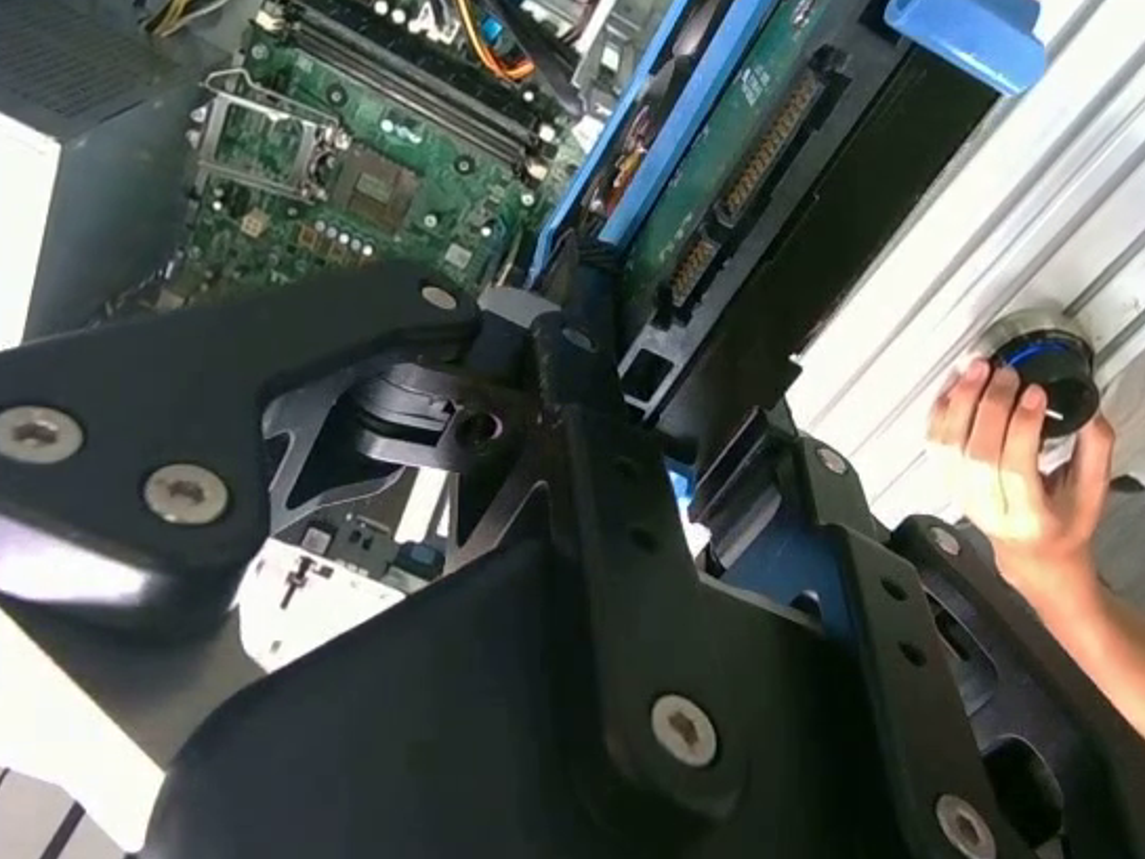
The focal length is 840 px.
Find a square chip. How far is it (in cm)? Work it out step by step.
Position in the image: (377, 187)
Opposite edges: (342, 173), (409, 206)
Size in pixels = √((409 − 342)² + (206 − 173)²) = 75 px
Real size ≈ 4.1 cm
Distance from the camera = focal length × real size ÷ size in pixels = 840 × 4.1 ÷ 75 = 45.9 cm
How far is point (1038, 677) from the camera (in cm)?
9.7
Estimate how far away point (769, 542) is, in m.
0.121
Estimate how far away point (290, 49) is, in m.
0.423
